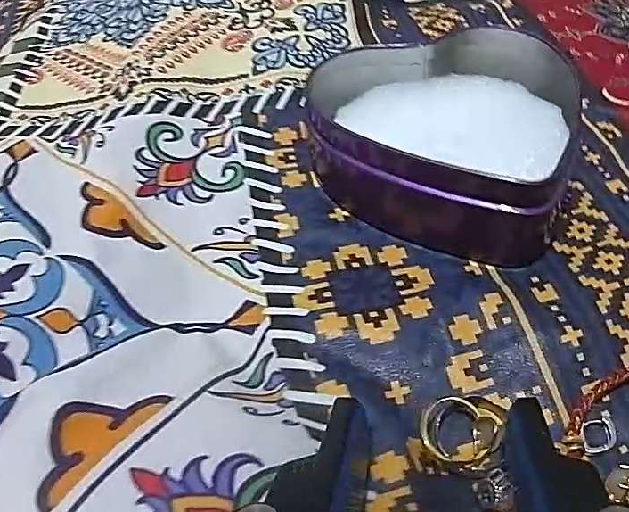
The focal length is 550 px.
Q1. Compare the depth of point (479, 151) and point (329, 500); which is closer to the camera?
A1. point (329, 500)

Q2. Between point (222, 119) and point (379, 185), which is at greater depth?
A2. point (222, 119)

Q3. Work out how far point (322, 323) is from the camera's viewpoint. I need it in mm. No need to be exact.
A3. 157 millimeters

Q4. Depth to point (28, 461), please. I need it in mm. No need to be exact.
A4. 105 millimeters

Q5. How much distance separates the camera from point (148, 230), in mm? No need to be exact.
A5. 179 millimeters

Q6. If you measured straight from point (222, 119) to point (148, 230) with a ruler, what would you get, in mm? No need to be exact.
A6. 66 millimeters

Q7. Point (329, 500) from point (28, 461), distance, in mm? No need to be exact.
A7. 71 millimeters

